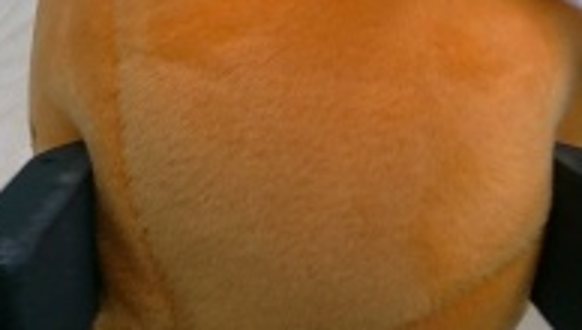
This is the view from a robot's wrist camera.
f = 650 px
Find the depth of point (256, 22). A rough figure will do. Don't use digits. Seventy-six millimetres.
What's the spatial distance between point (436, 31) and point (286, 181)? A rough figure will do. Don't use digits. Twenty-five millimetres.
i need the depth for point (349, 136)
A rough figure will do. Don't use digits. Seventy-four millimetres.
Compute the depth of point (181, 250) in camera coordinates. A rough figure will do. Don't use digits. Seventy-seven millimetres.
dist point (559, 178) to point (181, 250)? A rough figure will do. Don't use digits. Fifty-three millimetres.
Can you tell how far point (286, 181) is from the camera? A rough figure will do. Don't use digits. Seventy-four millimetres.
